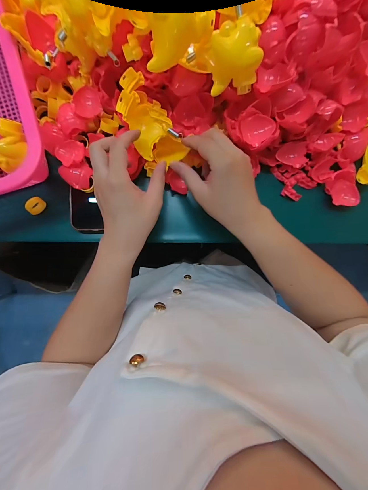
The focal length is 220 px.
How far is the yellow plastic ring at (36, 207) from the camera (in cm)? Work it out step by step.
Edge pixels: (28, 199), (42, 212)
Real size ≈ 2.9 cm
Apparent size = √((42 - 28)² + (212 - 199)²) = 19 px
Depth = focal length · real size / apparent size = 220 · 2.9 / 19 = 33.6 cm
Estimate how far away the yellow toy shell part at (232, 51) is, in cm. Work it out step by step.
Edge pixels: (242, 15), (242, 94)
Real size ≈ 9.0 cm
Apparent size = 94 - 15 = 79 px
Depth = focal length · real size / apparent size = 220 · 9.0 / 79 = 25.1 cm
